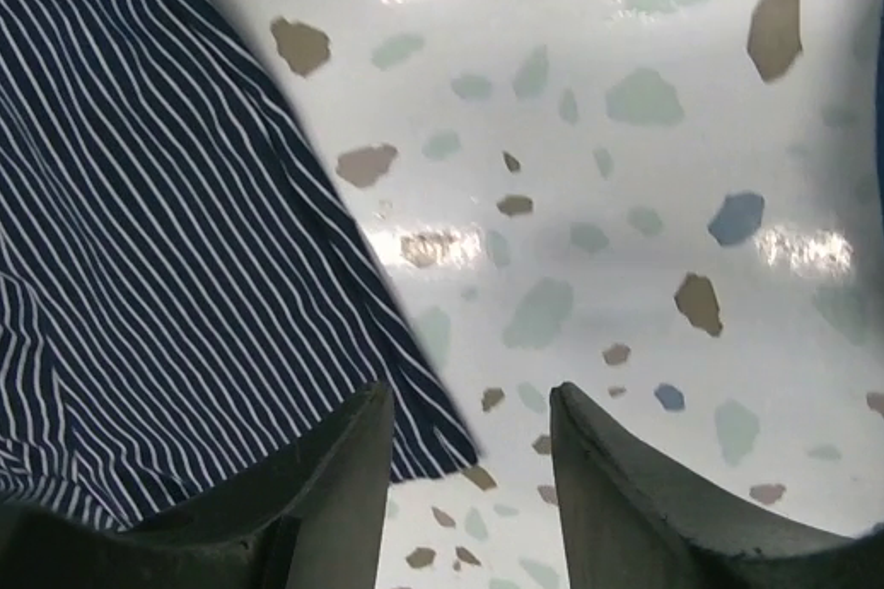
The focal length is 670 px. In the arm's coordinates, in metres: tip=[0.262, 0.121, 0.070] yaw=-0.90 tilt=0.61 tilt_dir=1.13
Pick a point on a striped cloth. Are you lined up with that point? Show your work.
Striped cloth: pixel (151, 294)
Going straight down, the gripper lands at: (530, 309)
Gap right in the picture ≈ -0.139 m
Gap up in the picture ≈ -0.006 m, ignoring height (the point only appears above the landing spot because of the viewpoint)
Picture right, in the arm's axes = (cos(yaw), sin(yaw)) = (cos(-0.90), sin(-0.90)) = (0.622, -0.783)
Picture up, in the arm's axes = (-sin(yaw), cos(yaw)) = (0.783, 0.622)
Move = gap right × picture right + gap up × picture up = -0.139 × (0.622, -0.783) + (-0.006) × (0.783, 0.622) = (-0.091, 0.105) m
Target = tip + move = (0.262, 0.121) + (-0.091, 0.105) = (0.171, 0.226) m
Distance to move = √((-0.091)² + 0.105²) = 0.139 m
Lined up (within 0.02 m)? 0.139 ≥ 0.02, so no
